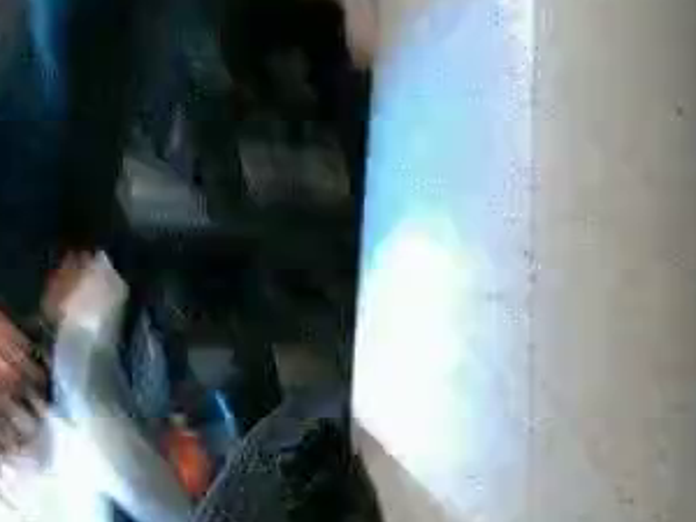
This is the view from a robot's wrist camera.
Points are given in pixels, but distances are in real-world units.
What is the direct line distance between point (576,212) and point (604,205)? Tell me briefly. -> It's about 0.1 inches.
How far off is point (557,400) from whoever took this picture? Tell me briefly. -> Its depth is about 3.1 inches.
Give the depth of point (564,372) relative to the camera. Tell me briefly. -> Around 3.1 inches.
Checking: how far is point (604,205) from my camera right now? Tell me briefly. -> The depth is 3.3 inches.
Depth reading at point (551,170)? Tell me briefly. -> The camera is 3.4 inches from point (551,170).
